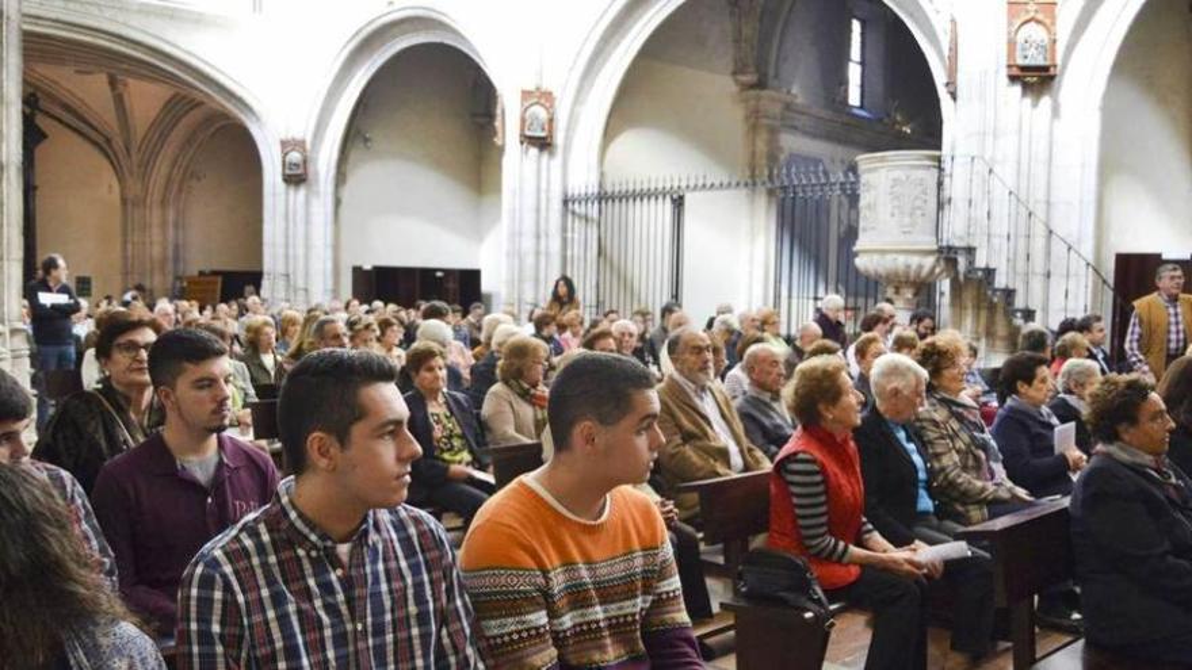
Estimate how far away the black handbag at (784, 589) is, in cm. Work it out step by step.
Opposite edges: (736, 579), (830, 605)
True size ~ 31.2 cm
Size in the image = sqrt((830 - 736)**2 + (605 - 579)**2) = 98 px
Focal length ~ 1060 px
Depth = focal length * true size / size in the image = 1060 * 31.2 / 98 = 337.5 cm
